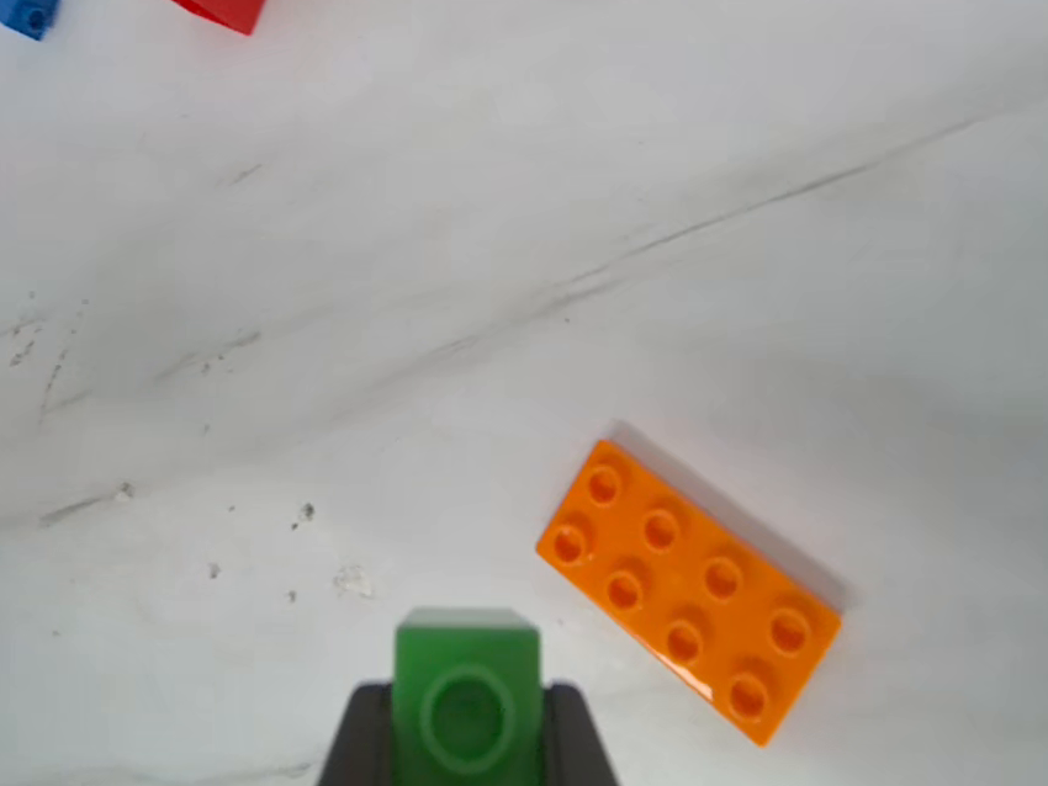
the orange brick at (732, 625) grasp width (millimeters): 32
